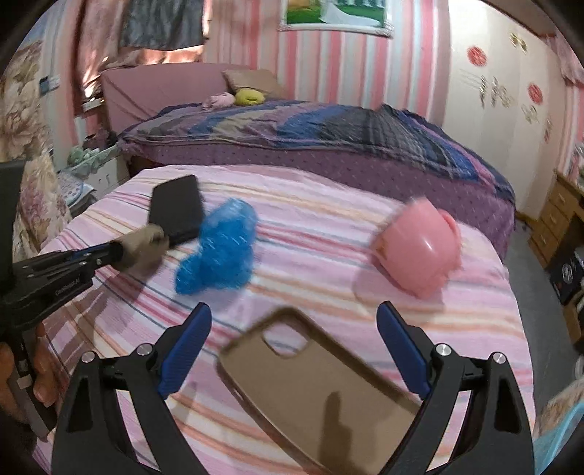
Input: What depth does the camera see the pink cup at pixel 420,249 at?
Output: 0.161 m
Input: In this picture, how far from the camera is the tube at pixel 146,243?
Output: 0.185 m
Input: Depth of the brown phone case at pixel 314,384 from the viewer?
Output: 0.127 m
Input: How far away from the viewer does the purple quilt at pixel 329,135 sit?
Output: 0.726 m
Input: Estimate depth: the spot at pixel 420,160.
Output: 0.620 m
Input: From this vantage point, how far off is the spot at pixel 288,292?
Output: 0.192 m
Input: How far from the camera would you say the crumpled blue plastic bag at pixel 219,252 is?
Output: 0.167 m
